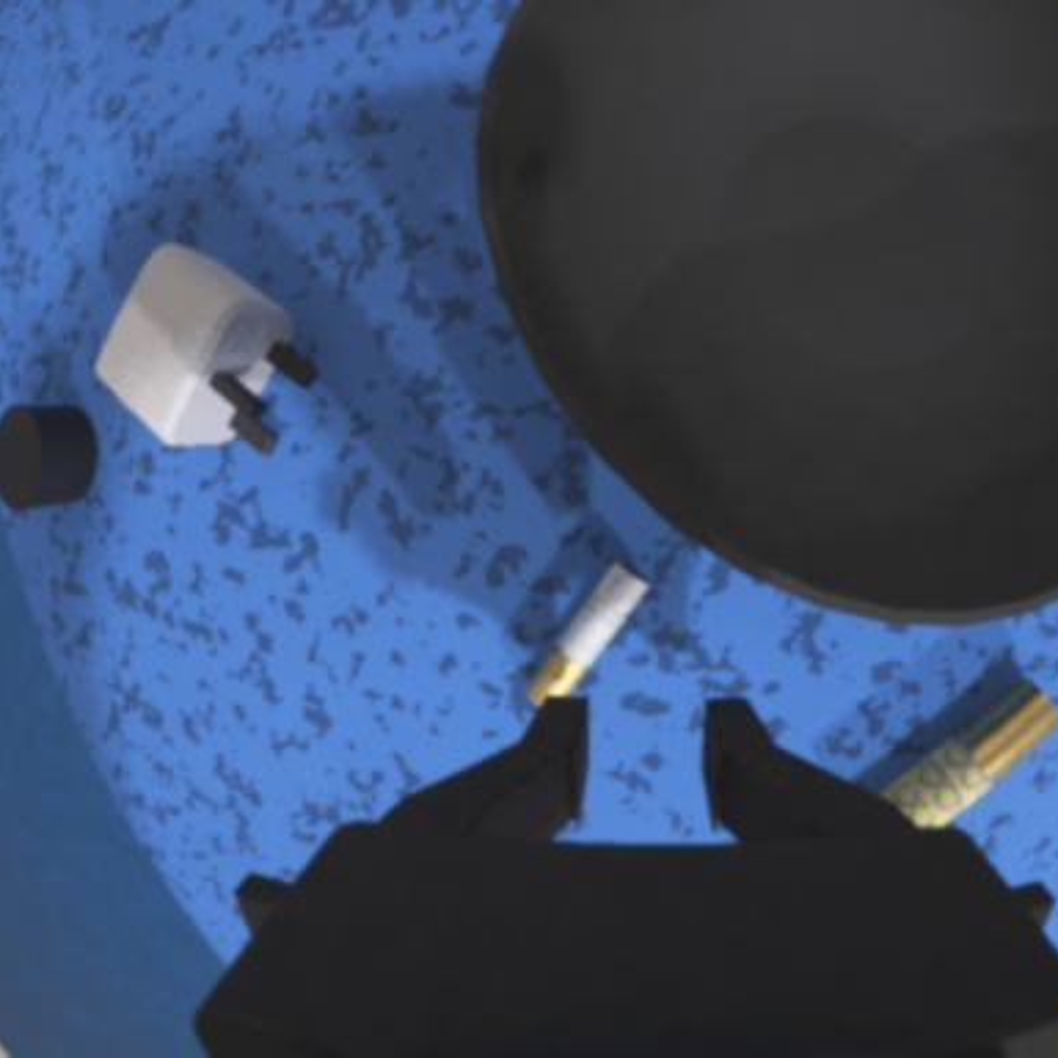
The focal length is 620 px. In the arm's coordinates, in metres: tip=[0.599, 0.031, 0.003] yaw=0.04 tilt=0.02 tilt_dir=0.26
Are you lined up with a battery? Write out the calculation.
Battery: at (588, 632)
Spot straight below the gripper: (641, 676)
Error right in the picture ~ -0.014 m
Error up in the picture ~ 0.016 m
Picture right, in the arm's axes = (cos(yaw), sin(yaw)) = (cos(0.04), sin(0.04)) = (0.999, 0.040)
Picture up, in the arm's axes = (-sin(yaw), cos(yaw)) = (-0.040, 0.999)
Move = error right * picture right + error up * picture up = -0.014 * (0.999, 0.040) + 0.016 * (-0.040, 0.999) = (-0.015, 0.015) m
Target = tip + move = (0.599, 0.031) + (-0.015, 0.015) = (0.584, 0.046) m
Length of the move = sqrt((-0.015)**2 + 0.015**2) = 0.021 m
Lined up (within 0.02 m)? 0.021 >= 0.02, so no
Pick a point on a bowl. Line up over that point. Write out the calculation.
Bowl: at (863, 285)
Spot straight below the gripper: (641, 676)
Error right in the picture ~ 0.059 m
Error up in the picture ~ 0.109 m
Picture right, in the arm's axes = (cos(yaw), sin(yaw)) = (cos(0.04), sin(0.04)) = (0.999, 0.040)
Picture up, in the arm's axes = (-sin(yaw), cos(yaw)) = (-0.040, 0.999)
Move = error right * picture right + error up * picture up = 0.059 * (0.999, 0.040) + 0.109 * (-0.040, 0.999) = (0.055, 0.111) m
Target = tip + move = (0.599, 0.031) + (0.055, 0.111) = (0.654, 0.142) m
Length of the move = sqrt(0.055**2 + 0.111**2) = 0.124 m
Already lined up (within 0.02 m)? 0.124 >= 0.02, so no
